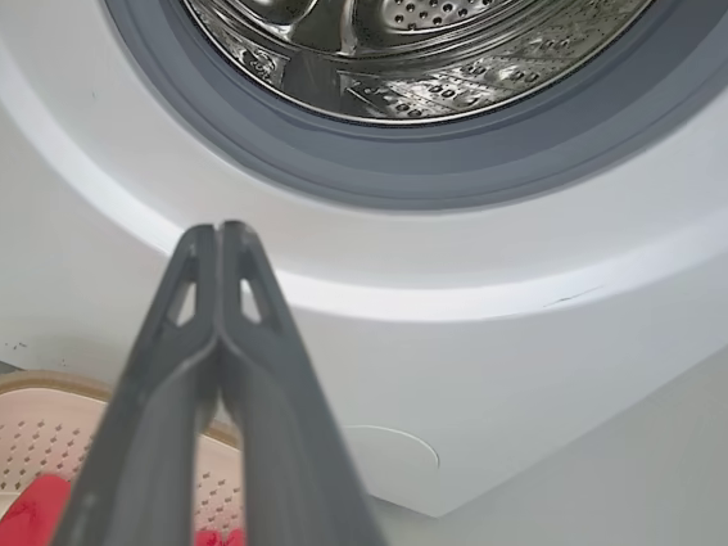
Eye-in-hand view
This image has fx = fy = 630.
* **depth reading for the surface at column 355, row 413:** 0.54 metres.
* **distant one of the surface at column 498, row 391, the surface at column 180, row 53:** The surface at column 498, row 391.
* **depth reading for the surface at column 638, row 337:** 0.46 metres.
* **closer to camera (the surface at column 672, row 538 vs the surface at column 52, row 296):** The surface at column 52, row 296.
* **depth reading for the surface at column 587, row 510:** 0.82 metres.
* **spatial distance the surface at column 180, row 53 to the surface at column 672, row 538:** 0.81 metres.
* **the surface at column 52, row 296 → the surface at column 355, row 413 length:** 0.26 metres.
